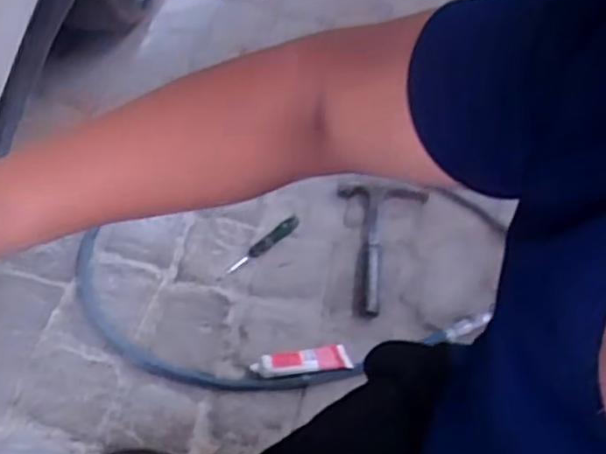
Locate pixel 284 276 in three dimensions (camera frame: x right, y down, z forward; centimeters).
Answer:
(-3.0, 8.0, 111.9)

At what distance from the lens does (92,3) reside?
4.128 ft

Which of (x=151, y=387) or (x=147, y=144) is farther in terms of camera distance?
(x=151, y=387)

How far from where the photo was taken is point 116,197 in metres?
0.47

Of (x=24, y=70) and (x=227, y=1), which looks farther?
(x=227, y=1)

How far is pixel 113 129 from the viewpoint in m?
0.46

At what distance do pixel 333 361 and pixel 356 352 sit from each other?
3.9 centimetres

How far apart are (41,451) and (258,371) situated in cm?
31.6

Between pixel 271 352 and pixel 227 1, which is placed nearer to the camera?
pixel 271 352

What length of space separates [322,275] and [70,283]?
0.40 m

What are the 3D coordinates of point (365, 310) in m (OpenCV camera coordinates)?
(0.095, 0.127, 1.071)

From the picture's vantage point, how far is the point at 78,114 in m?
1.28

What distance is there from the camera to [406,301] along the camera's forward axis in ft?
3.58

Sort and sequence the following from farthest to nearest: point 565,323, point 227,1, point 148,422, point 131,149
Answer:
point 227,1, point 148,422, point 131,149, point 565,323

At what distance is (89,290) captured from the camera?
107.8 centimetres

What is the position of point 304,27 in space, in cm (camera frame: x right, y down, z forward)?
(0.2, -46.2, 164.1)

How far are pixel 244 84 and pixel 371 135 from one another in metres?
0.09

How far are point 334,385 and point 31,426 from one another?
0.43 metres

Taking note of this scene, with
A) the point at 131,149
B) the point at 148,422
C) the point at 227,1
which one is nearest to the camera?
the point at 131,149

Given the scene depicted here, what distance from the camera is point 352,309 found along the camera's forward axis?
3.567 feet

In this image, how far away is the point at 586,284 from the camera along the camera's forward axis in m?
0.30

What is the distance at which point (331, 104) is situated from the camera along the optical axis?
456 mm

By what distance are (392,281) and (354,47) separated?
679mm
